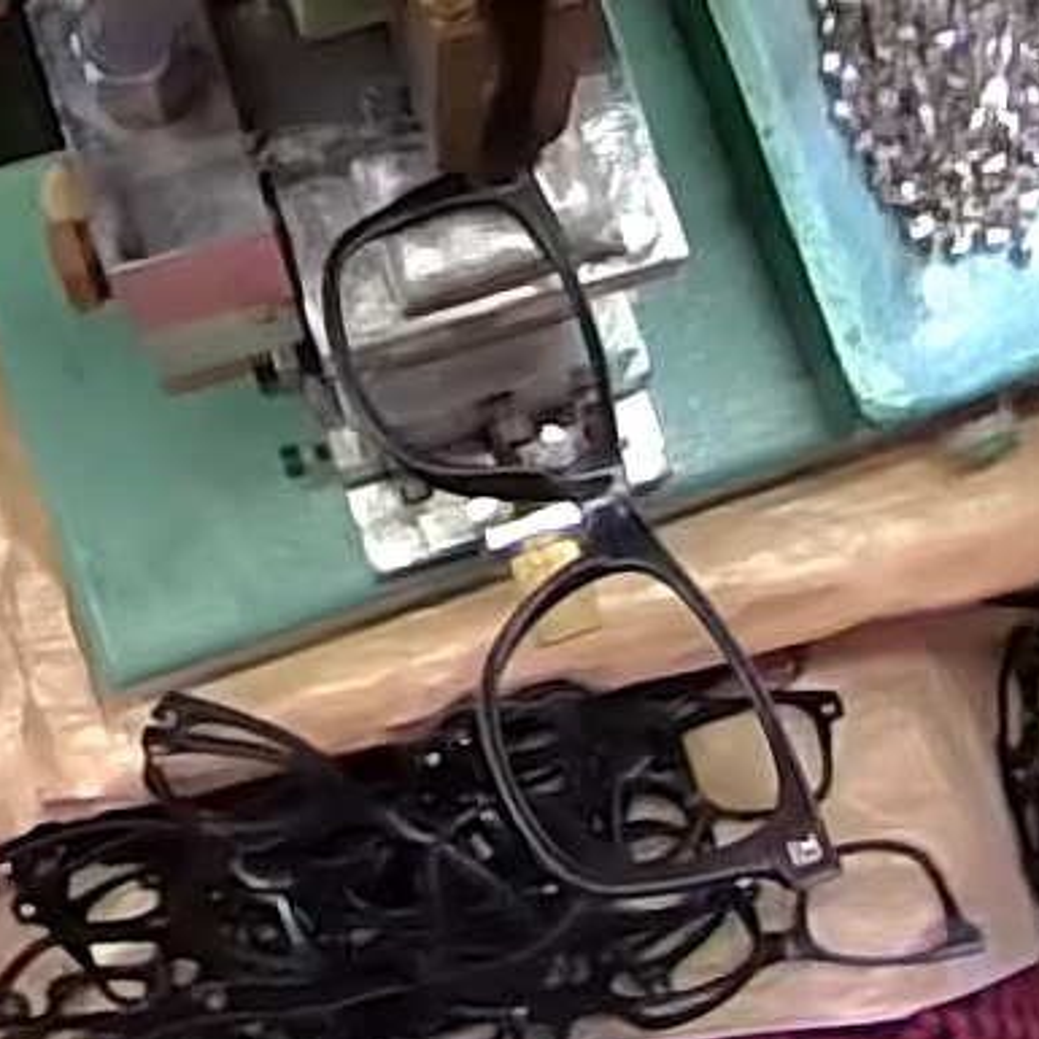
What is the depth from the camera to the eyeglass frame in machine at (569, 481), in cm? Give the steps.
Edge pixels: (387, 203), (696, 885)
True size parallel to the image plane: about 12.6 cm
Size in pixels = sqrt((696 - 387)^2 + (885 - 203)^2) = 749 px
Focal length: about 1530 px
Depth = focal length * true size / size in pixels = 1530 * 12.6 / 749 = 25.7 cm
